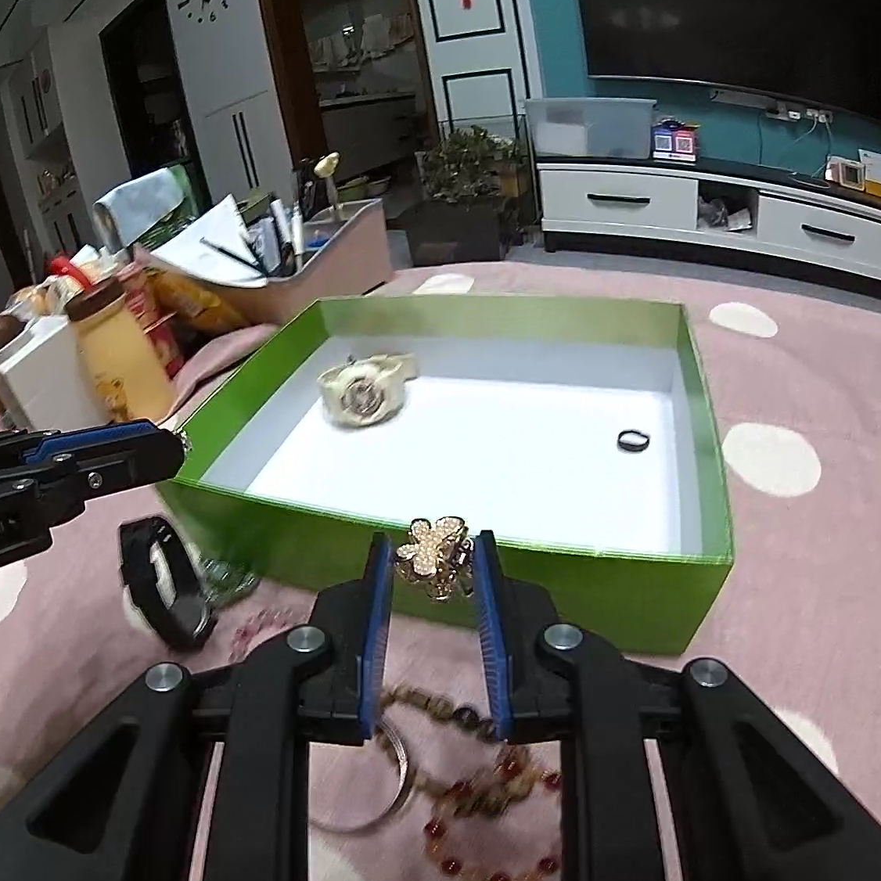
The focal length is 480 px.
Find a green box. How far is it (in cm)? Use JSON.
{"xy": [649, 602], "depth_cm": 15.5}
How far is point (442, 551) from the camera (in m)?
0.13
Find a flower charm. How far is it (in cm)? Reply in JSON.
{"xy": [436, 559], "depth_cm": 12.5}
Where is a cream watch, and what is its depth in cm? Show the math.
Position in the image: (362, 393)
Edge pixels: (322, 398), (405, 384)
Size in the image = sqrt((405 - 322)**2 + (398 - 384)**2) = 84 px
Physical size ~ 6.0 cm
Depth = focal length * physical size / size in the image = 480 * 6.0 / 84 = 34.3 cm
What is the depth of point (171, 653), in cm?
21.2
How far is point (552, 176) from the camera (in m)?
1.58
